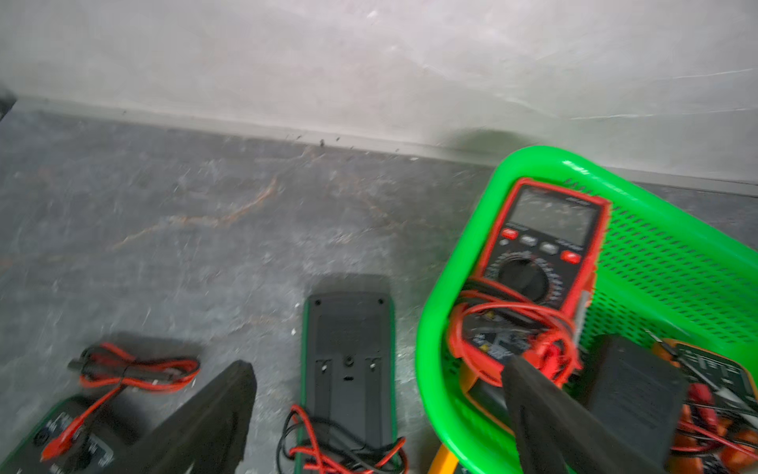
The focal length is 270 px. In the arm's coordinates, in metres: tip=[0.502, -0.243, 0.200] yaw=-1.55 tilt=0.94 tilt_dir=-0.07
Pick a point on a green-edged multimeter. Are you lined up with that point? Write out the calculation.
Green-edged multimeter: pixel (349, 362)
Where the gripper would land if it went straight down: (357, 372)
Offset right in the picture ≈ -0.007 m
Offset up in the picture ≈ 0.007 m
Picture right, in the arm's axes = (cos(yaw), sin(yaw)) = (cos(-1.55), sin(-1.55)) = (0.021, -1.000)
Picture up, in the arm's axes = (-sin(yaw), cos(yaw)) = (1.000, 0.021)
Move = offset right * picture right + offset up * picture up = -0.007 * (0.021, -1.000) + 0.007 * (1.000, 0.021) = (0.007, 0.007) m
Target = tip + move = (0.502, -0.243) + (0.007, 0.007) = (0.509, -0.236) m
Length of the move = sqrt(0.007^2 + 0.007^2) = 0.010 m
Lined up (within 0.02 m)? 0.010 < 0.02, so yes
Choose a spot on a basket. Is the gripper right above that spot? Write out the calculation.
Basket: pixel (431, 328)
Where the gripper would land if it went straight down: (357, 372)
Offset right in the picture ≈ 0.049 m
Offset up in the picture ≈ 0.026 m
Picture right, in the arm's axes = (cos(yaw), sin(yaw)) = (cos(-1.55), sin(-1.55)) = (0.021, -1.000)
Picture up, in the arm's axes = (-sin(yaw), cos(yaw)) = (1.000, 0.021)
Move = offset right * picture right + offset up * picture up = 0.049 * (0.021, -1.000) + 0.026 * (1.000, 0.021) = (0.027, -0.048) m
Target = tip + move = (0.502, -0.243) + (0.027, -0.048) = (0.529, -0.291) m
Length of the move = sqrt(0.027^2 + (-0.048)^2) = 0.055 m
Lined up (within 0.02 m)? 0.055 >= 0.02, so no
